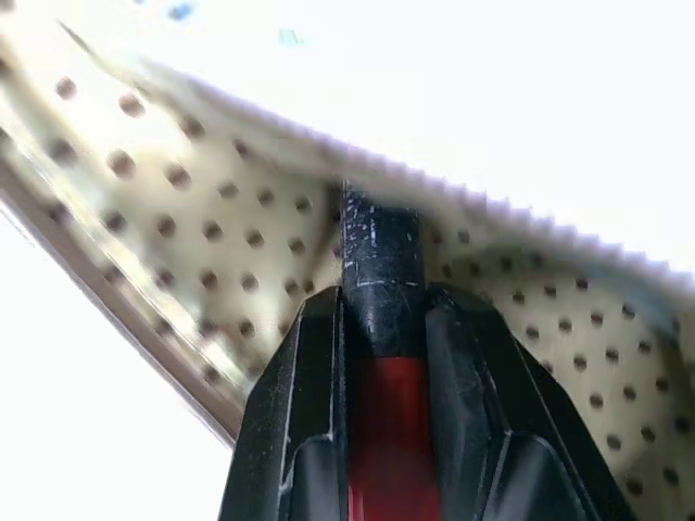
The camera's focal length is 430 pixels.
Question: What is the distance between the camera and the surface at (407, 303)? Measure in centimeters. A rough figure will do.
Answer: 9

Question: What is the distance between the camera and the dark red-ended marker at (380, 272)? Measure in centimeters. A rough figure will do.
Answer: 9

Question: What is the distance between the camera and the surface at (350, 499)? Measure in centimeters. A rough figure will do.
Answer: 8

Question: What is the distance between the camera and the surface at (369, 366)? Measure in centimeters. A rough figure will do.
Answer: 8

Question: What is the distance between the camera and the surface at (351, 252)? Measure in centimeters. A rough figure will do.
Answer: 9

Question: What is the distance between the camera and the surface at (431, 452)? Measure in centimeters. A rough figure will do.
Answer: 8

